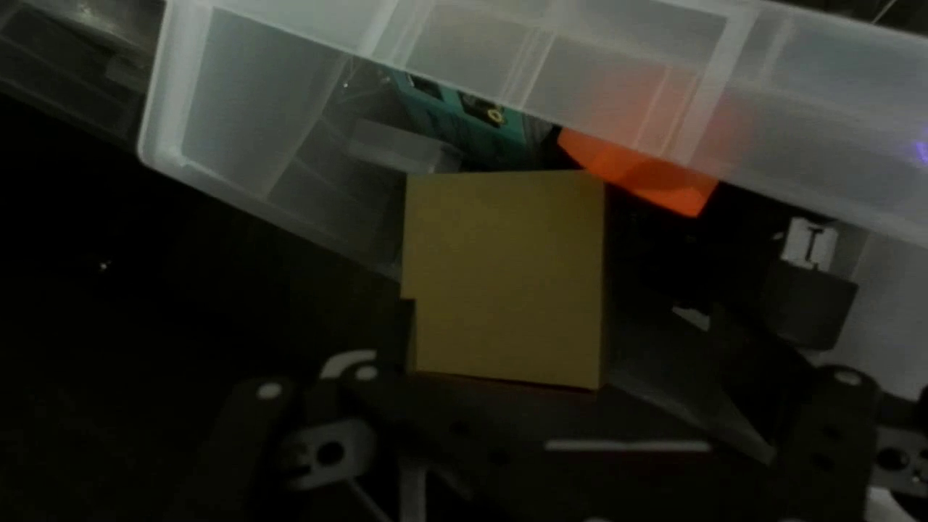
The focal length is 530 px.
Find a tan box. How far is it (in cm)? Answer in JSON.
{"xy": [507, 283], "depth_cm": 24.6}
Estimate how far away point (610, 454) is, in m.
0.09
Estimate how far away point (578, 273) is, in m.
0.24
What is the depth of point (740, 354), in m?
0.14
